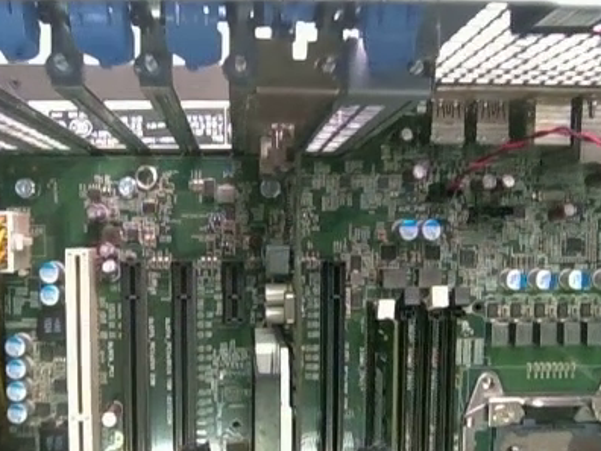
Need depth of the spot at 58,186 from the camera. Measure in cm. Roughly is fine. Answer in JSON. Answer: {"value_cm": 24}
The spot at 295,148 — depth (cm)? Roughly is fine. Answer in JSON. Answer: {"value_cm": 22}
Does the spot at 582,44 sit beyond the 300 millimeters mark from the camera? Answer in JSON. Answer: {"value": false}
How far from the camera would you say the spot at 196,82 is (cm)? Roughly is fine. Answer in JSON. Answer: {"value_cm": 14}
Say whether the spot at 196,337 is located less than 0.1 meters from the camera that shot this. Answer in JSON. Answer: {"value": false}
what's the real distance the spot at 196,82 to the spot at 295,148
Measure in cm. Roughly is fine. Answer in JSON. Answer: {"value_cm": 8}
